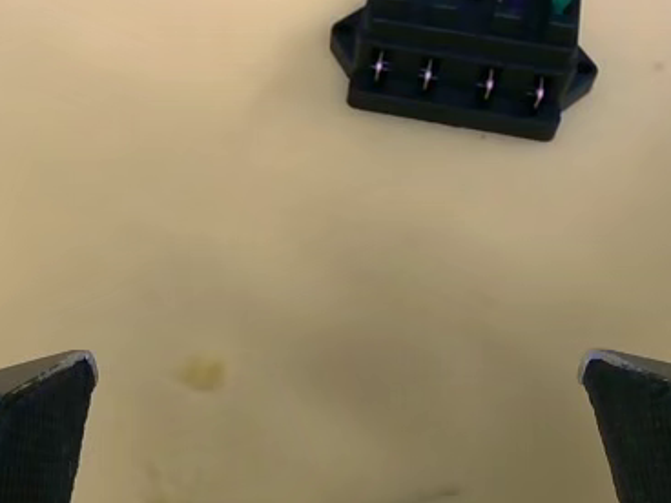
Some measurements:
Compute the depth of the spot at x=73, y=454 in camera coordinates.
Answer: 9.2cm
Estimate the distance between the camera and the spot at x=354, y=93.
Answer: 21.5cm
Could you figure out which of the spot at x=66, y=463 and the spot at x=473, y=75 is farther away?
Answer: the spot at x=473, y=75
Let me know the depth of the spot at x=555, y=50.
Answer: 20.3cm
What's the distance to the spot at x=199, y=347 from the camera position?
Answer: 17.1cm
